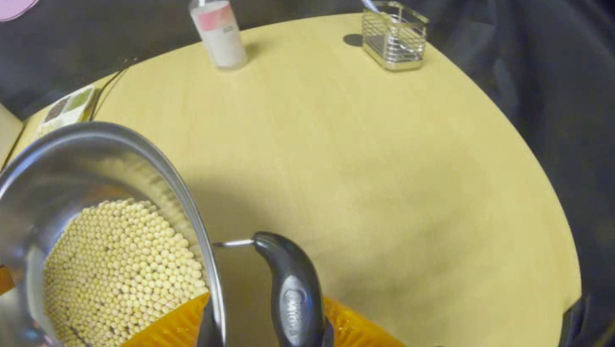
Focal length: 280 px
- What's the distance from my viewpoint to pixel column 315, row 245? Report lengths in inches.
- Around 9.6 in
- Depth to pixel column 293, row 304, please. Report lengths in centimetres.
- Around 9.5 cm
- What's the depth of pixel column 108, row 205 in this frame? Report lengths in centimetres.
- Around 18.2 cm
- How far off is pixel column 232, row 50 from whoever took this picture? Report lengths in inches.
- Around 15.2 in
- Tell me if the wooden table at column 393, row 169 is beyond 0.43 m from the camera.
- Nope
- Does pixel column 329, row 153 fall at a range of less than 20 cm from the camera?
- Nope
